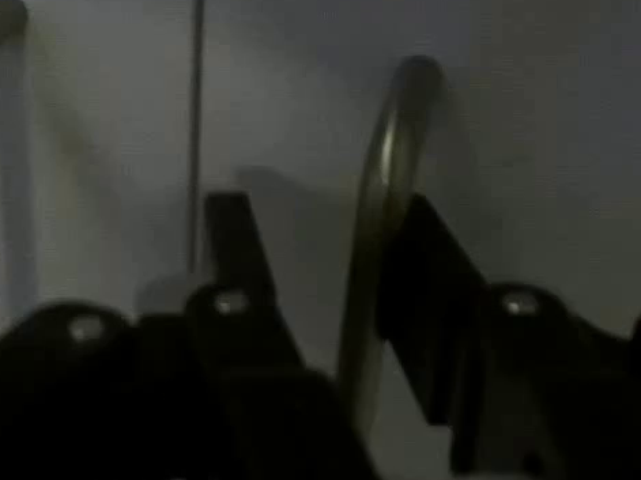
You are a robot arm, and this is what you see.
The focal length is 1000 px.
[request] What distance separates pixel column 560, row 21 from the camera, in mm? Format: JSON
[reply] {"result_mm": 176}
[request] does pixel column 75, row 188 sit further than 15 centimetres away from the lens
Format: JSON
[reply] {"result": true}
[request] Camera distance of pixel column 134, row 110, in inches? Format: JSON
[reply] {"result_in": 8.2}
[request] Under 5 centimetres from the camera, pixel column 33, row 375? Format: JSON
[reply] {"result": false}
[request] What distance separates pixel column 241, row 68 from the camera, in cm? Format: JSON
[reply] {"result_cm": 19.3}
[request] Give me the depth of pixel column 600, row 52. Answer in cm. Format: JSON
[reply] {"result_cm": 17.8}
